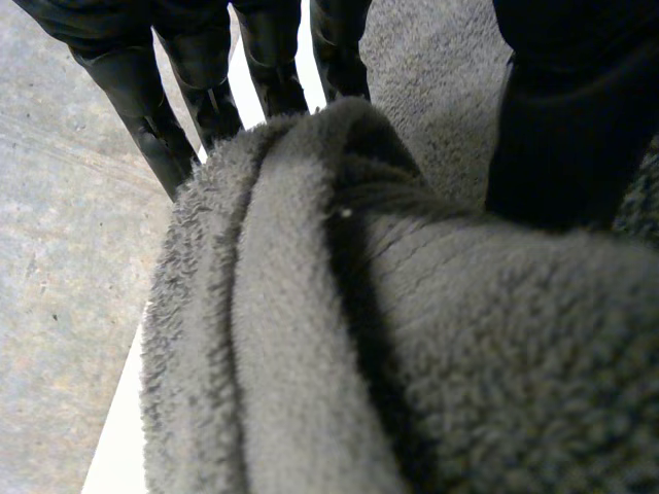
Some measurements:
### Can you tell if the spot at pixel <31, 395> is more than 1000 millimetres away from the camera?
No.

### Can you tell if the spot at pixel <55, 311> is more than 960 millimetres away from the camera?
No.

### Can you tell if the spot at pixel <122, 342> is more than 400 millimetres away from the camera?
Yes.

### Can you tell if the spot at pixel <3, 228> is more than 200 millimetres away from the camera?
Yes.

